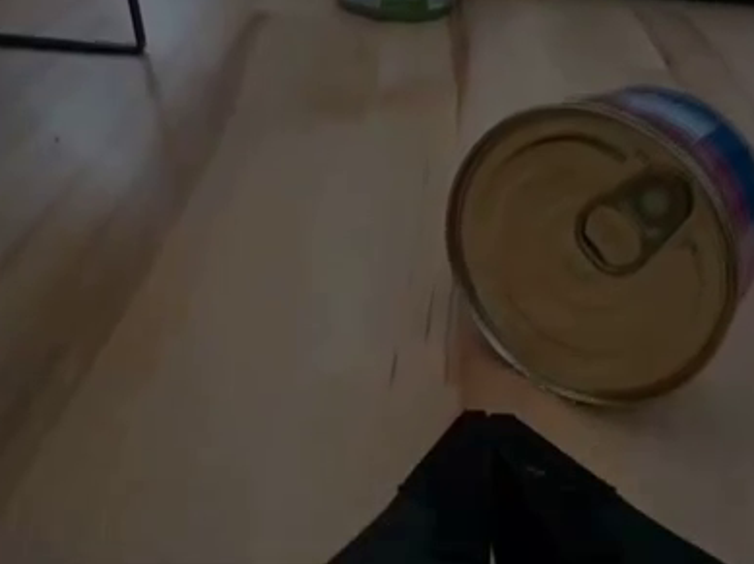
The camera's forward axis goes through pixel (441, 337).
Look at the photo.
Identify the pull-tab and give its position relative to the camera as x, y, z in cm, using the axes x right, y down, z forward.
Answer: (5.2, -3.3, 15.5)
